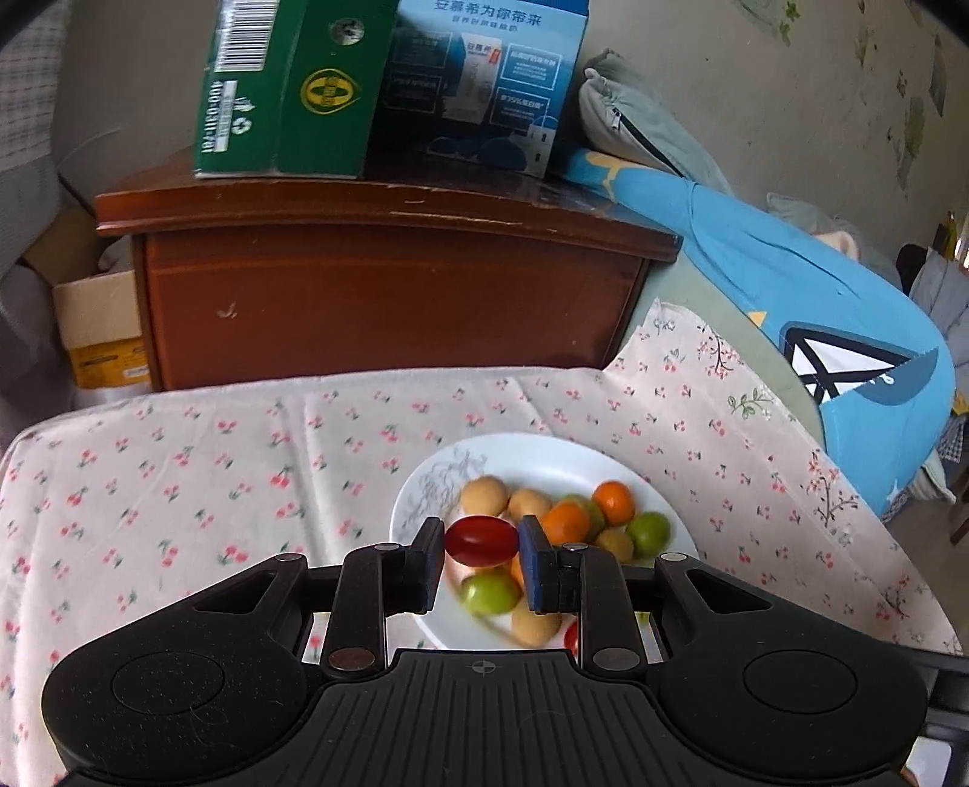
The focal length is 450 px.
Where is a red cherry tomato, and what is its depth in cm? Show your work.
Location: (479, 542)
Edge pixels: (481, 515), (481, 568)
Apparent size = 568 − 515 = 53 px
Physical size ≈ 1.8 cm
Depth = focal length × physical size / apparent size = 450 × 1.8 / 53 = 15.3 cm
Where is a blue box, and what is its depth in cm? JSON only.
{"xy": [476, 77], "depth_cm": 43.0}
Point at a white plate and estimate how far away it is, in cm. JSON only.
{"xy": [560, 468], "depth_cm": 33.5}
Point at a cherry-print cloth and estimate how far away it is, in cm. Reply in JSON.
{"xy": [129, 507], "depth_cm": 21.9}
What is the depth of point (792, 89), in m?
0.694
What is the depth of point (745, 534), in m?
0.331
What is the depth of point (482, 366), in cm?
42.6
